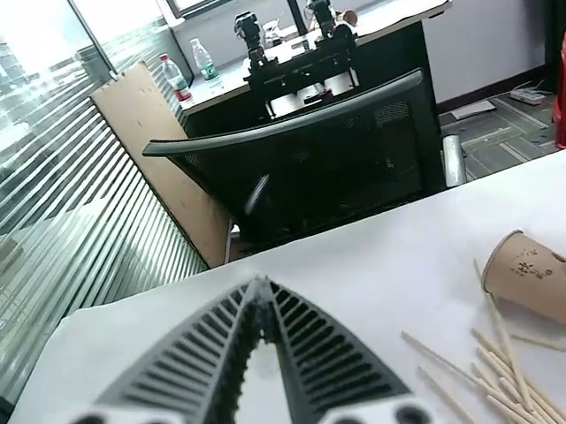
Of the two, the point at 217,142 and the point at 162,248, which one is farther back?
The point at 162,248
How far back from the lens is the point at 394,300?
Around 47.1 centimeters
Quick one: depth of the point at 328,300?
Around 50.9 centimeters
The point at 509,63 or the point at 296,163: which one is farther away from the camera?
The point at 509,63
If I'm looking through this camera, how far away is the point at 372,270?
Around 52.4 centimeters
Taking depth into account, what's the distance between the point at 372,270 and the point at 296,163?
Around 22.9 centimeters
